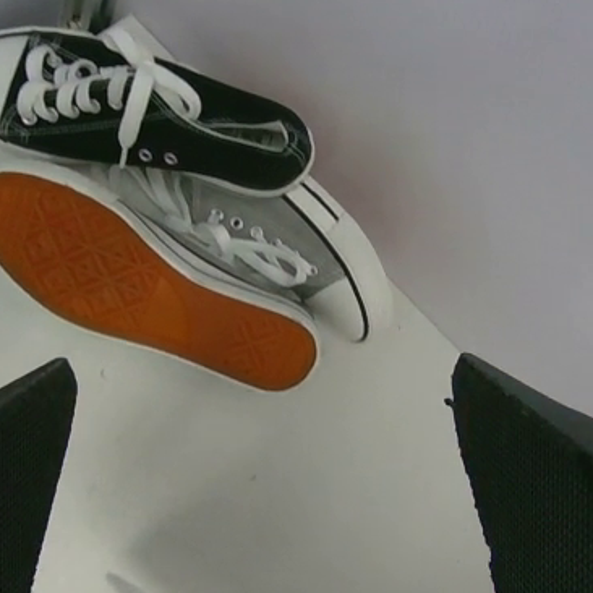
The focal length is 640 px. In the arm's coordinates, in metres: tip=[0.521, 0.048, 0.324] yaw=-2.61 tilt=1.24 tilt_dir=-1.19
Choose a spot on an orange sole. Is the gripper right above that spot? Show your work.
Orange sole: pixel (63, 247)
Where the gripper would land: (78, 461)
Offset right in the image ≈ -0.027 m
Offset up in the image ≈ 0.130 m
Image right, in the arm's axes = (cos(yaw), sin(yaw)) = (cos(-2.61), sin(-2.61)) = (-0.862, -0.507)
Image up, in the arm's axes = (-sin(yaw), cos(yaw)) = (0.507, -0.862)
Move = offset right × image right + offset up × image up = -0.027 × (-0.862, -0.507) + 0.130 × (0.507, -0.862) = (0.089, -0.098) m
Target = tip + move = (0.521, 0.048) + (0.089, -0.098) = (0.610, -0.050) m
Length of the move = √(0.089² + (-0.098)²) = 0.132 m
Lined up (within 0.02 m)? 0.132 ≥ 0.02, so no
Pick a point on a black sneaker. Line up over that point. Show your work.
Black sneaker: pixel (63, 94)
Where the gripper would land: (78, 461)
Offset right in the image ≈ -0.040 m
Offset up in the image ≈ 0.214 m
Image right, in the arm's axes = (cos(yaw), sin(yaw)) = (cos(-2.61), sin(-2.61)) = (-0.862, -0.507)
Image up, in the arm's axes = (-sin(yaw), cos(yaw)) = (0.507, -0.862)
Move = offset right × image right + offset up × image up = -0.040 × (-0.862, -0.507) + 0.214 × (0.507, -0.862) = (0.143, -0.164) m
Target = tip + move = (0.521, 0.048) + (0.143, -0.164) = (0.664, -0.116) m
Length of the move = √(0.143² + (-0.164)²) = 0.218 m
Lined up before moving (within 0.02 m)? 0.218 ≥ 0.02, so no
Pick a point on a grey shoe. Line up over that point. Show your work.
Grey shoe: pixel (294, 243)
Where the gripper would land: (78, 461)
Offset right in the image ≈ 0.128 m
Offset up in the image ≈ 0.150 m
Image right, in the arm's axes = (cos(yaw), sin(yaw)) = (cos(-2.61), sin(-2.61)) = (-0.862, -0.507)
Image up, in the arm's axes = (-sin(yaw), cos(yaw)) = (0.507, -0.862)
Move = offset right × image right + offset up × image up = 0.128 × (-0.862, -0.507) + 0.150 × (0.507, -0.862) = (-0.034, -0.194) m
Target = tip + move = (0.521, 0.048) + (-0.034, -0.194) = (0.487, -0.146) m
Length of the move = √((-0.034)² + (-0.194)²) = 0.197 m
Lined up before moving (within 0.02 m)? 0.197 ≥ 0.02, so no
